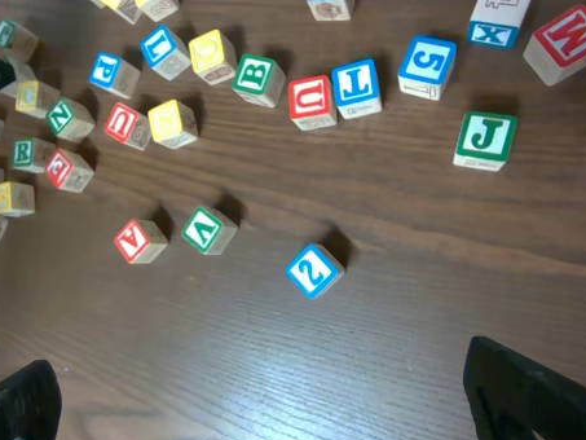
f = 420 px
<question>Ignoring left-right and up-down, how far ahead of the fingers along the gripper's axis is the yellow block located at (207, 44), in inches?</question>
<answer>12.3</answer>
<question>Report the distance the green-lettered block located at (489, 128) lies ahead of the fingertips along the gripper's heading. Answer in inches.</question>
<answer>7.8</answer>
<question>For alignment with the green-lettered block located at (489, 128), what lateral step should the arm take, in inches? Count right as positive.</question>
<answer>+6.0</answer>
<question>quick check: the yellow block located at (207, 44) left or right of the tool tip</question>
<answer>left</answer>
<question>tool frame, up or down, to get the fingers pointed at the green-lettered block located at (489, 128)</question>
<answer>up</answer>
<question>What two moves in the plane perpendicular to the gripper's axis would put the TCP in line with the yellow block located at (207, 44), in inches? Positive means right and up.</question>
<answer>[-1.4, +2.7]</answer>
